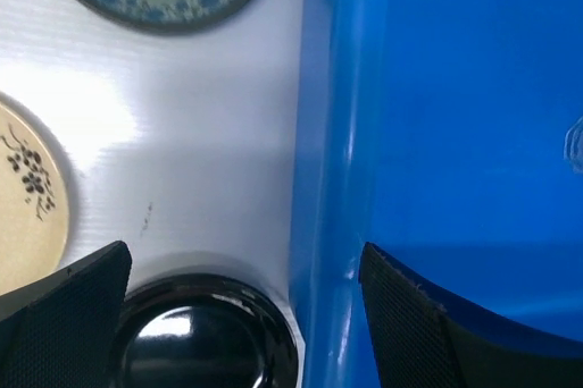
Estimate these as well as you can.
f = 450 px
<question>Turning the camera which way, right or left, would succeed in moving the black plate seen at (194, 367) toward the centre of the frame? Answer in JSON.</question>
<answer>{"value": "left"}</answer>
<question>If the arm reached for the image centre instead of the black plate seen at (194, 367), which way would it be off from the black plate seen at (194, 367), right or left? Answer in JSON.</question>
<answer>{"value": "right"}</answer>
